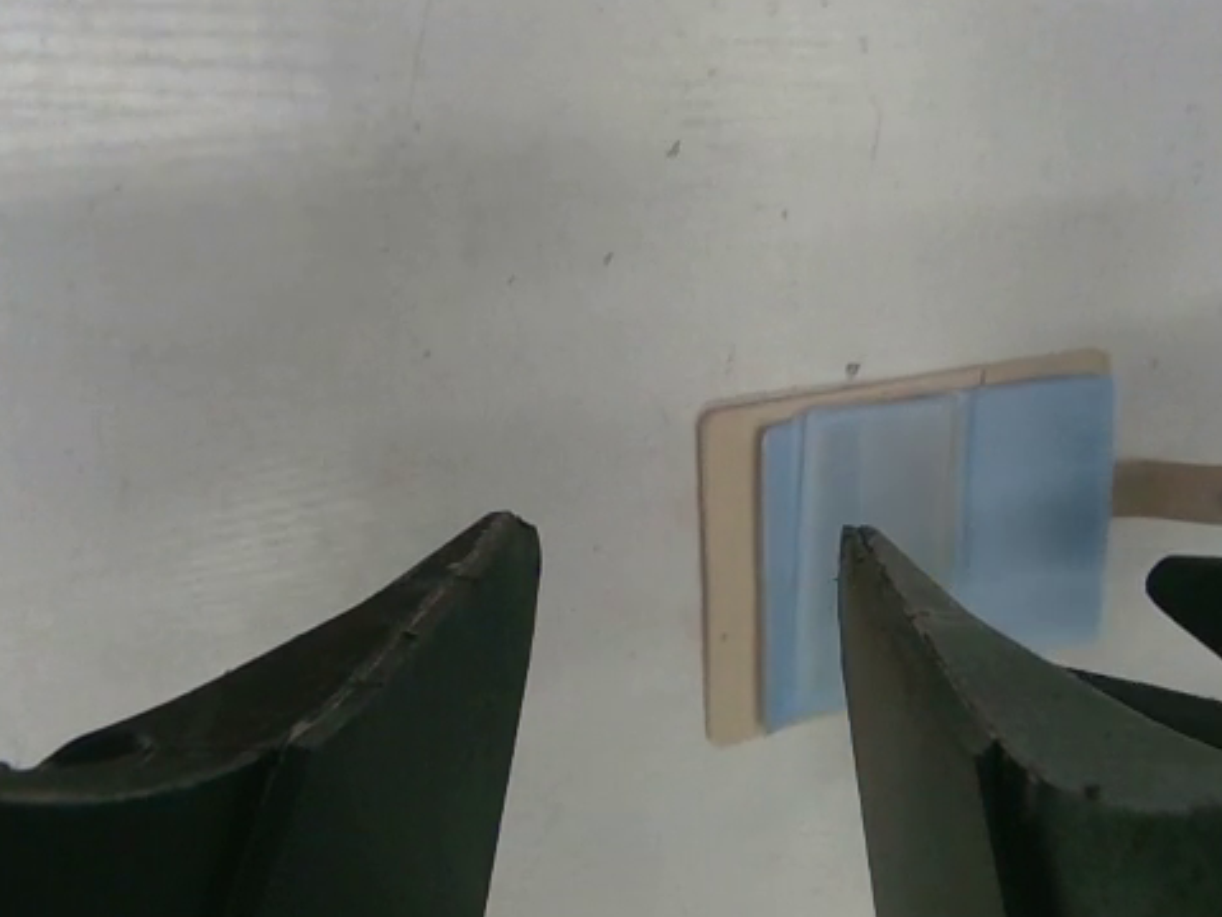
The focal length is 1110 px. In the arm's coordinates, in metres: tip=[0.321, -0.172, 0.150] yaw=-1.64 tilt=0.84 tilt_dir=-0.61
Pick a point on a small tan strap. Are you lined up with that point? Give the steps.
Small tan strap: pixel (1164, 487)
Where the gripper would land if it went straight down: (418, 391)
Offset right in the image ≈ 0.254 m
Offset up in the image ≈ -0.053 m
Image right, in the arm's axes = (cos(yaw), sin(yaw)) = (cos(-1.64), sin(-1.64)) = (-0.069, -0.998)
Image up, in the arm's axes = (-sin(yaw), cos(yaw)) = (0.998, -0.069)
Move = offset right · image right + offset up · image up = 0.254 · (-0.069, -0.998) + (-0.053) · (0.998, -0.069) = (-0.070, -0.250) m
Target = tip + move = (0.321, -0.172) + (-0.070, -0.250) = (0.251, -0.422) m
Length of the move = √((-0.070)² + (-0.250)²) = 0.260 m
Lined up (within 0.02 m)? 0.260 ≥ 0.02, so no
